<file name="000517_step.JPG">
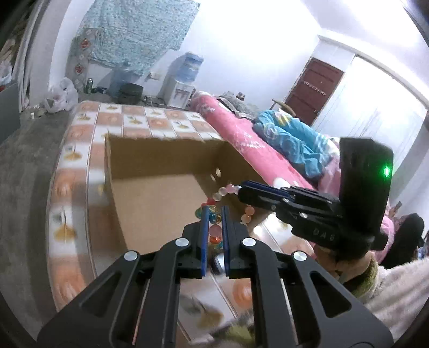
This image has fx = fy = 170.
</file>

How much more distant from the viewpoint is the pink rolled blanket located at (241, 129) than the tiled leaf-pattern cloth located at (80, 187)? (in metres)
0.56 m
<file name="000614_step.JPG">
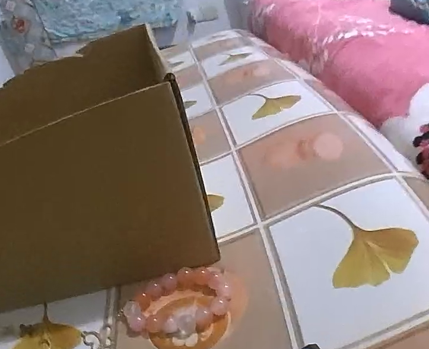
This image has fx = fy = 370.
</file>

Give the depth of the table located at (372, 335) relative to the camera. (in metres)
0.14 m
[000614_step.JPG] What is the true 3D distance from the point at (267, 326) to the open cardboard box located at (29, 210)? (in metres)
0.13 m
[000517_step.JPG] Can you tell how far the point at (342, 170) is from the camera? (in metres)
0.16 m
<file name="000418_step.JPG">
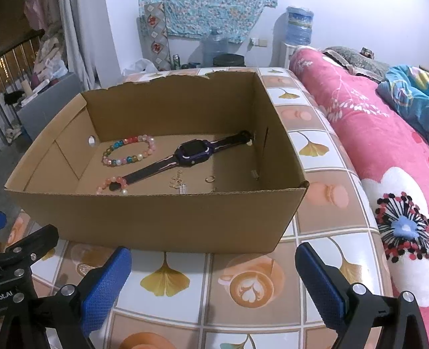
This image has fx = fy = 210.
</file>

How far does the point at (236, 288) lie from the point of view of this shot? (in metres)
0.18 m
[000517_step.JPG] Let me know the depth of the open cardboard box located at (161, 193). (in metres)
0.35 m
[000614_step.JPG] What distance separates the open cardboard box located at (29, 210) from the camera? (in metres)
0.17 m
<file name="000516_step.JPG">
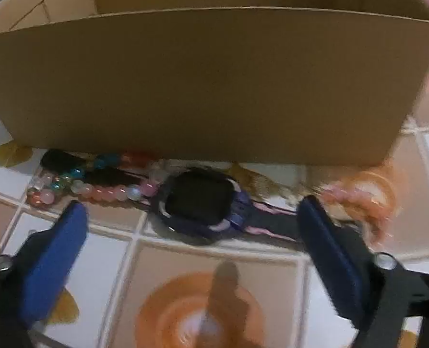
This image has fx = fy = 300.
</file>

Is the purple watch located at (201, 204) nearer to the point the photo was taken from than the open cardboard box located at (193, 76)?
nope
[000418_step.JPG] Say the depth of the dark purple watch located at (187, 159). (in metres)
0.29 m
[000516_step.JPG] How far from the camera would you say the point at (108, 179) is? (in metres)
0.20 m
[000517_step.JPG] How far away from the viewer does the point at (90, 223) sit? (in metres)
0.22 m
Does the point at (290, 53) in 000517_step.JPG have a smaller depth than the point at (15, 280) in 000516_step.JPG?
nope
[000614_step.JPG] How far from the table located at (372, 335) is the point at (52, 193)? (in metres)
0.17 m
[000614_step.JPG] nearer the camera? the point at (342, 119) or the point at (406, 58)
the point at (342, 119)
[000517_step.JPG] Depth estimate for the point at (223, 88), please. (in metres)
2.24 m
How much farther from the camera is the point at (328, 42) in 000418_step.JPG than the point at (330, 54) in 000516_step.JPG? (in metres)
1.35 m
